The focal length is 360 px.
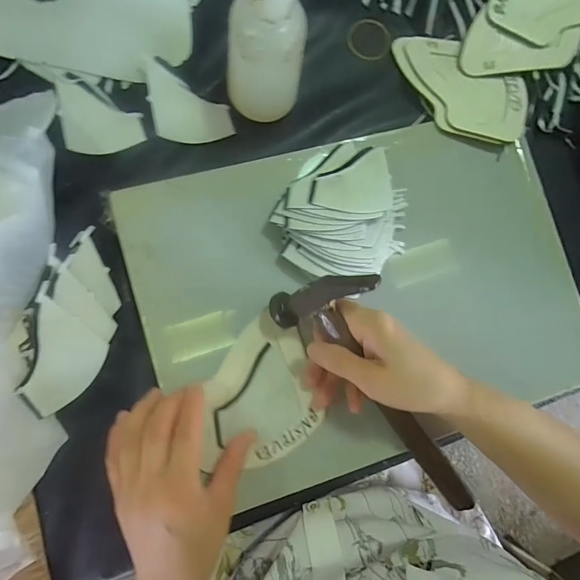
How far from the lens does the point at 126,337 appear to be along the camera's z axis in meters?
0.319

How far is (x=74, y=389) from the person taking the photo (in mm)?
300

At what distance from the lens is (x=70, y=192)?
0.320m

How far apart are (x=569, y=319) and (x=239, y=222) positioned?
33.9 centimetres

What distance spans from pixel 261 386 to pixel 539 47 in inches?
16.65

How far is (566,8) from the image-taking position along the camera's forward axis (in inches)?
14.15

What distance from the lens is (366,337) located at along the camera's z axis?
26.9 centimetres

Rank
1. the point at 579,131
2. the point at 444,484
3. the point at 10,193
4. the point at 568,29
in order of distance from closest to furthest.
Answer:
1. the point at 10,193
2. the point at 444,484
3. the point at 568,29
4. the point at 579,131

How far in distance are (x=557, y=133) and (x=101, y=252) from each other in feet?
1.568

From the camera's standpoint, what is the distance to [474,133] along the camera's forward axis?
0.352 metres

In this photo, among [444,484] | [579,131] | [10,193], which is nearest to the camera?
[10,193]

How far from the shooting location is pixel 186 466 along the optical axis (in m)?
0.251

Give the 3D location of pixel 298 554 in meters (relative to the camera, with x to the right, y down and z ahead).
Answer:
(0.006, 0.203, 0.279)

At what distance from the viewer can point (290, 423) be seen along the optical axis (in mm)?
308

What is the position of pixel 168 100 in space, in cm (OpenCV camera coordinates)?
(-11.1, -17.3, 33.1)

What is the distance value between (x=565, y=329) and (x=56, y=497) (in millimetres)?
492

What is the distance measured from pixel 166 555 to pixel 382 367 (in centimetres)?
19.1

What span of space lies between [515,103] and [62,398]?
50.1 centimetres

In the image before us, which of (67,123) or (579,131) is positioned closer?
(67,123)

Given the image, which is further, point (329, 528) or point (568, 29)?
point (568, 29)

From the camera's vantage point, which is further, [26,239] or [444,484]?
[444,484]

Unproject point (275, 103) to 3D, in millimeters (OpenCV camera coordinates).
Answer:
(-12, -163, 317)

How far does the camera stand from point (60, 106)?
327 mm
